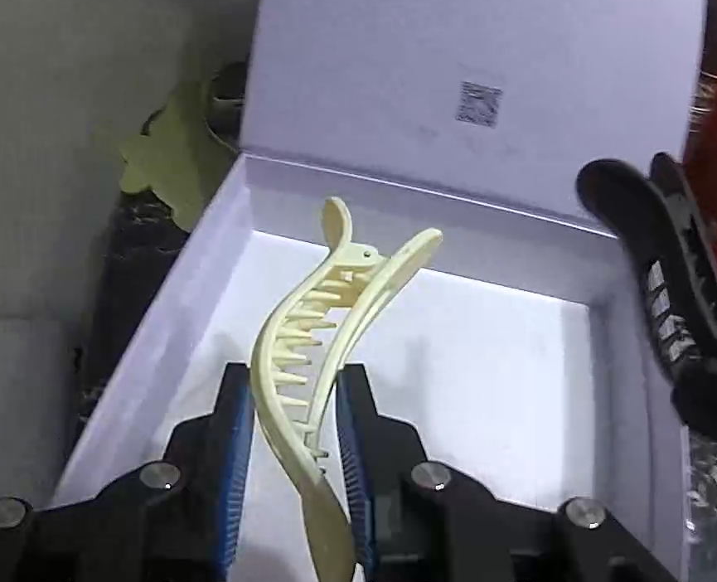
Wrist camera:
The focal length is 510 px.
I'd like the distance from the camera to the spot at pixel (380, 274).
13.7cm

The spot at pixel (486, 29) is less than 10cm from camera, true?
Nope

Is the separation between the spot at pixel (152, 39) and the camera under 79cm?
Yep

From the camera, how far is the spot at pixel (132, 66)?
34.9cm

what is distance of the spot at pixel (346, 118) to the camera
23.3cm

From where the camera is, is the spot at pixel (595, 516) the more distant one compared to the spot at pixel (604, 124)?
Nope

Report the point-to-point distance between the spot at pixel (486, 29) and the spot at pixel (380, 274).
14.5cm

